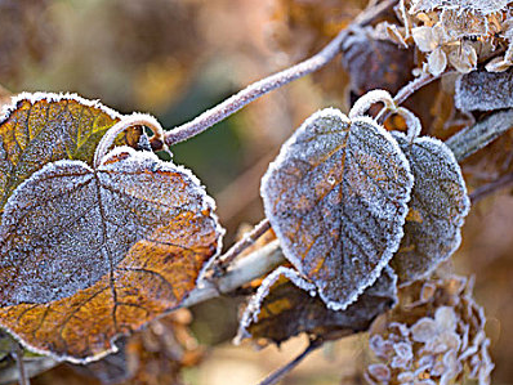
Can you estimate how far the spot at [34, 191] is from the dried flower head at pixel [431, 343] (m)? About 0.15 m
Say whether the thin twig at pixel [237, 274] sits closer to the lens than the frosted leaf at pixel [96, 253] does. Nope
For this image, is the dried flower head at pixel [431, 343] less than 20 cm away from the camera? Nope
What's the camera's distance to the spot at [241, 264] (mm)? About 414 mm
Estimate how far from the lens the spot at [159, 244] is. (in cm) About 36 cm
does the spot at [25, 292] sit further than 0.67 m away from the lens Nope
